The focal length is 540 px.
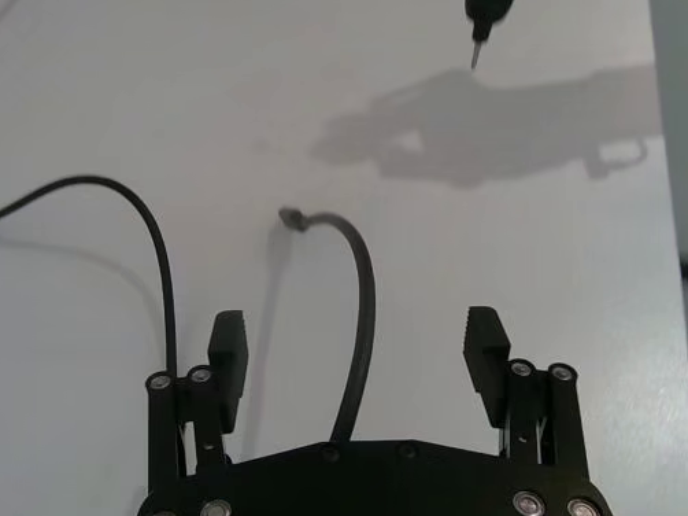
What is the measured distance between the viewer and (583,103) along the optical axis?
350 millimetres

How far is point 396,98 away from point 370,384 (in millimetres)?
205

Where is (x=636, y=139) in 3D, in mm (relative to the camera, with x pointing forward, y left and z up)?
(326, -178, 72)

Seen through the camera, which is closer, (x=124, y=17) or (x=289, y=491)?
(x=289, y=491)

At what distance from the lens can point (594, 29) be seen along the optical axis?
385 millimetres

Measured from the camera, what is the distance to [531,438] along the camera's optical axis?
0.453ft

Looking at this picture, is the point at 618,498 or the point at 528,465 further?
the point at 618,498

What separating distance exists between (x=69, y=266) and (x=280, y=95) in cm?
18.1

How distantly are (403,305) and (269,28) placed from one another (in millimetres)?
270

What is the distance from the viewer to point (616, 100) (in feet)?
1.134

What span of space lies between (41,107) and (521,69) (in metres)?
0.347

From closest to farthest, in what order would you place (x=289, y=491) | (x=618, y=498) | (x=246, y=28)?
(x=289, y=491), (x=618, y=498), (x=246, y=28)

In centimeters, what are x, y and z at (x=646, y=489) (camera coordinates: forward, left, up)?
(22.8, -12.9, -9.8)

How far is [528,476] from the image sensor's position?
4.45 inches

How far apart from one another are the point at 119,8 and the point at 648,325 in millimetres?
469

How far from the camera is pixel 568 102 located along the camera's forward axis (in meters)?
0.353

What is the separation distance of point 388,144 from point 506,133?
0.247 ft

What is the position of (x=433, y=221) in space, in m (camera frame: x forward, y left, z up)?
(0.311, -0.051, 0.021)

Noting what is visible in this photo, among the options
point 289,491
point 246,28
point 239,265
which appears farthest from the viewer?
point 246,28

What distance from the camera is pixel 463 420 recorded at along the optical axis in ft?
0.816

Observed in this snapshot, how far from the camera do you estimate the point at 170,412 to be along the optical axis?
0.145 m

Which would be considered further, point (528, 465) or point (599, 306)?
point (599, 306)

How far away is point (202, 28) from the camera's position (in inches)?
17.22
